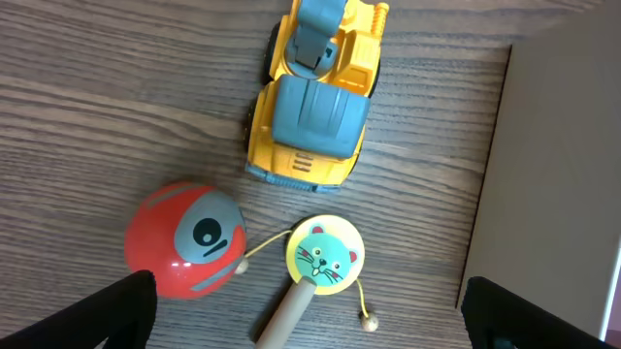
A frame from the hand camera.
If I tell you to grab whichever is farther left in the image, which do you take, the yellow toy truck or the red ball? The red ball
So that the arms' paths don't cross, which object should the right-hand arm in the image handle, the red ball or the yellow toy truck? The yellow toy truck
